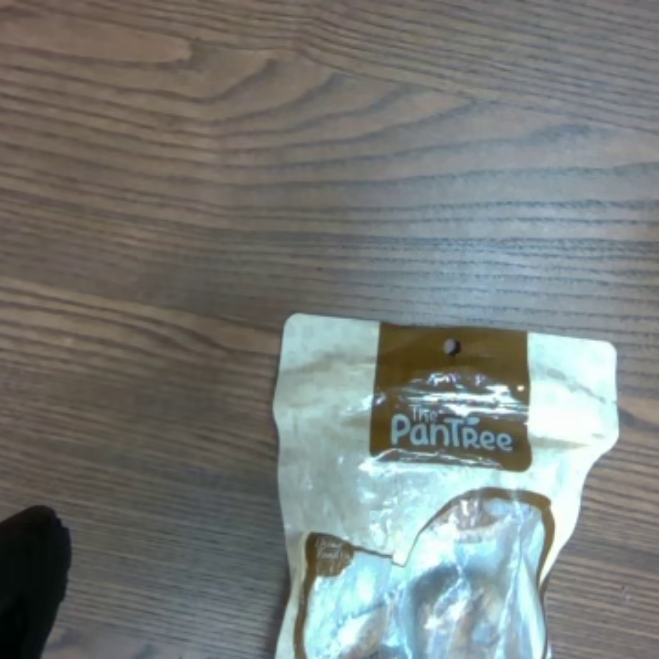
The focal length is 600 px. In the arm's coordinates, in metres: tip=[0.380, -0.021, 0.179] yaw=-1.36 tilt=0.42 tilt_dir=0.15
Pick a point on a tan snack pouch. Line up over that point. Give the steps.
Tan snack pouch: pixel (451, 421)
Going straight down, the gripper lands at: (361, 396)
Offset right in the picture ≈ 0.039 m
Offset up in the picture ≈ -0.012 m
Picture right, in the arm's axes = (cos(yaw), sin(yaw)) = (cos(-1.36), sin(-1.36)) = (0.209, -0.978)
Picture up, in the arm's axes = (-sin(yaw), cos(yaw)) = (0.978, 0.209)
Move = offset right * picture right + offset up * picture up = 0.039 * (0.209, -0.978) + (-0.012) * (0.978, 0.209) = (-0.004, -0.041) m
Target = tip + move = (0.380, -0.021) + (-0.004, -0.041) = (0.376, -0.062) m
Distance to move = sqrt((-0.004)^2 + (-0.041)^2) = 0.041 m
Lined up before moving (within 0.02 m)? 0.041 >= 0.02, so no
